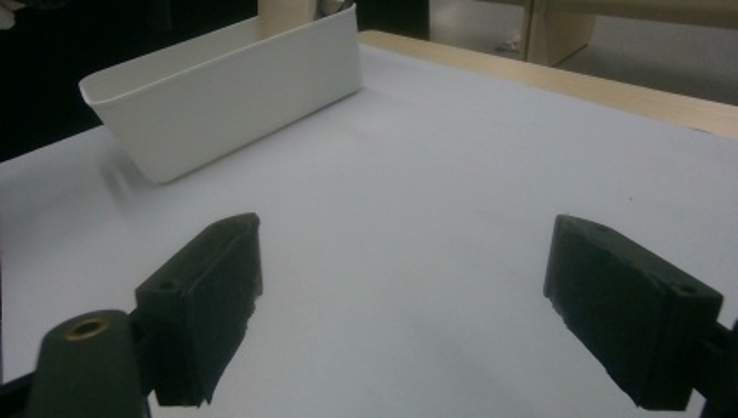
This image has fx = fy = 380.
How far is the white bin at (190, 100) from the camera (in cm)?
37.7
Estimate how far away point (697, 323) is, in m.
0.063
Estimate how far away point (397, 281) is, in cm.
24.7
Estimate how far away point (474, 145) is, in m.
0.344
